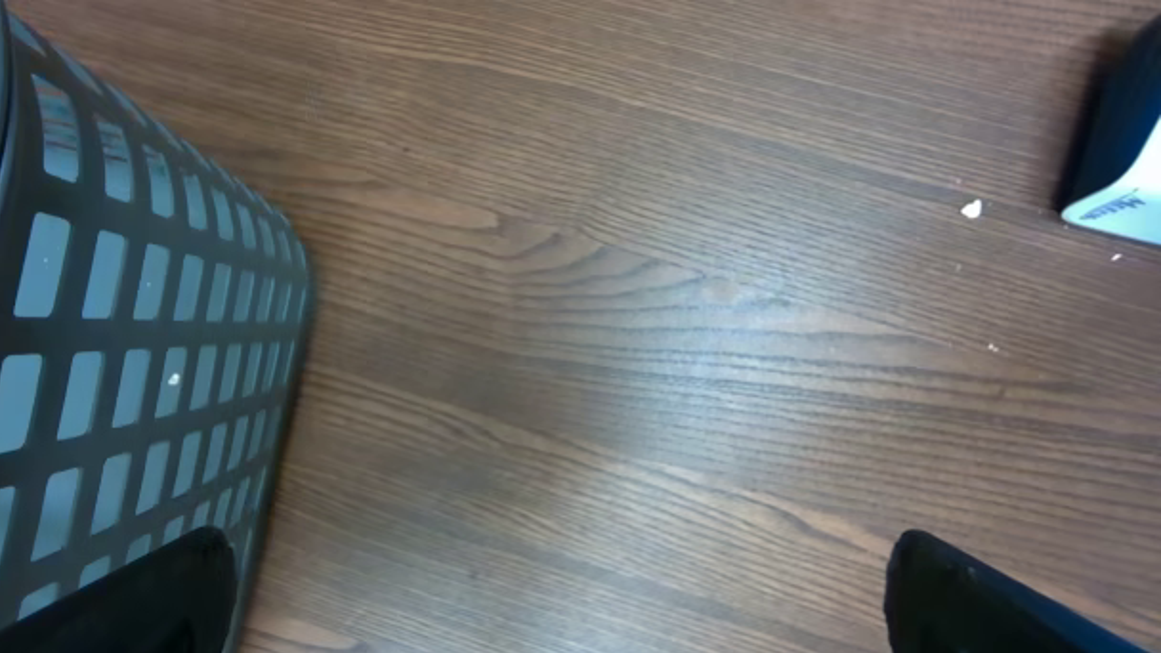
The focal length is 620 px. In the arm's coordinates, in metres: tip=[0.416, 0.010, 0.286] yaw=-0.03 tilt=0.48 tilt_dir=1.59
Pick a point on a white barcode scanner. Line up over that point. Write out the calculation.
White barcode scanner: at (1112, 201)
Where the gripper would land: (560, 409)
Gap right in the image ≈ 0.299 m
Gap up in the image ≈ 0.121 m
Image right, in the arm's axes = (cos(yaw), sin(yaw)) = (cos(-0.03), sin(-0.03)) = (1.000, -0.030)
Image up, in the arm's axes = (-sin(yaw), cos(yaw)) = (0.030, 1.000)
Move = gap right × image right + gap up × image up = 0.299 × (1.000, -0.030) + 0.121 × (0.030, 1.000) = (0.303, 0.112) m
Target = tip + move = (0.416, 0.010) + (0.303, 0.112) = (0.719, 0.122) m
Length of the move = √(0.303² + 0.112²) = 0.323 m
Lined up to begin with (within 0.02 m)? 0.323 ≥ 0.02, so no
